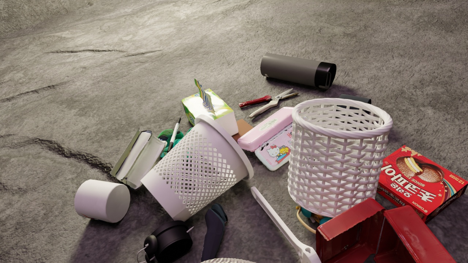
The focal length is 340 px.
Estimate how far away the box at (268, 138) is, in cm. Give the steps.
Opposite edges: (240, 146), (293, 108)
True span across the view ≈ 17.9 cm
Apparent span = √((293 − 240)² + (146 − 108)²) = 65 px
Depth = focal length × true span / apparent span = 340 × 17.9 / 65 = 93.6 cm
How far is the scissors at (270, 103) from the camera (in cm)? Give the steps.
Opposite edges: (249, 117), (296, 92)
True span across the view ≈ 17.0 cm
Apparent span = √((296 − 249)² + (117 − 92)²) = 53 px
Depth = focal length × true span / apparent span = 340 × 17.0 / 53 = 109.1 cm
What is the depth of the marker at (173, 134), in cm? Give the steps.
Opposite edges: (180, 117), (168, 151)
True span across the view ≈ 9.9 cm
Apparent span = √((180 − 168)² + (151 − 117)²) = 36 px
Depth = focal length × true span / apparent span = 340 × 9.9 / 36 = 93.5 cm
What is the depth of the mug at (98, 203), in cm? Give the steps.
Opposite edges: (74, 200), (130, 200)
True span across the view ≈ 13.8 cm
Apparent span = 130 − 74 = 56 px
Depth = focal length × true span / apparent span = 340 × 13.8 / 56 = 83.8 cm
